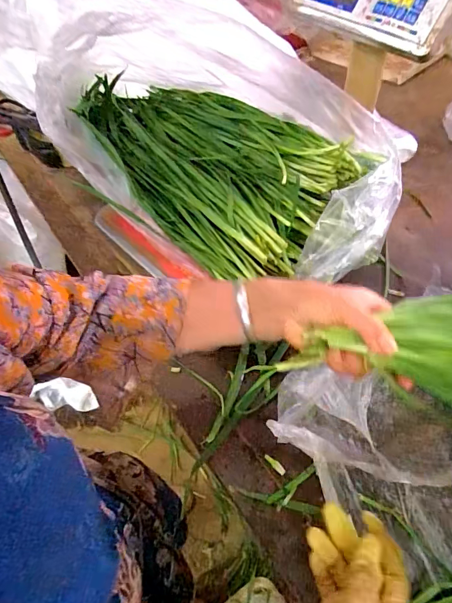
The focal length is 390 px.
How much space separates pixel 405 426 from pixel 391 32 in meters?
0.48

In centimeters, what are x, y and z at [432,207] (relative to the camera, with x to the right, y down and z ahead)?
(39.4, -17.9, 72.3)

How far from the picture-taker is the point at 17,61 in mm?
943

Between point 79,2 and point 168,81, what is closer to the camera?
point 168,81

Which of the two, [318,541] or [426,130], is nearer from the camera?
[318,541]

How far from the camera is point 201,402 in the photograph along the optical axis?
0.52 metres

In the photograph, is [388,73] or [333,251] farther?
[388,73]

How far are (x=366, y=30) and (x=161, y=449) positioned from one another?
3.916 feet

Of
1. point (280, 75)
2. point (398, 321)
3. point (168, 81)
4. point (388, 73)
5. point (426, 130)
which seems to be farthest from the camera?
point (388, 73)

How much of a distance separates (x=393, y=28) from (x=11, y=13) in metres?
0.84

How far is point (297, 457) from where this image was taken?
1.495ft

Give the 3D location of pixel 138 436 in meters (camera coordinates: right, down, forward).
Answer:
(-0.276, 0.437, 1.296)

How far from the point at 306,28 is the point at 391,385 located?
0.54 m

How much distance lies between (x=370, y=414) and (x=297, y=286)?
0.24 metres

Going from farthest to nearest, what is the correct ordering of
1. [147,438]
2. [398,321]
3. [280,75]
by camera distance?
[147,438], [280,75], [398,321]

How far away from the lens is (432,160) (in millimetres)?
806

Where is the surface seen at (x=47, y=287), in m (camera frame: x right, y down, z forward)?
(-0.142, -0.011, 0.327)

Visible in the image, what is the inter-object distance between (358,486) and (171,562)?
0.27 meters

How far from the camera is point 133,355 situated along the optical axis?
0.36 m

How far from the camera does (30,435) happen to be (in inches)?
11.34

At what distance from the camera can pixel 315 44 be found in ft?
2.00

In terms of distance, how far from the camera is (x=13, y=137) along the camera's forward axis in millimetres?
950

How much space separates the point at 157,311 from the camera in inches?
13.65
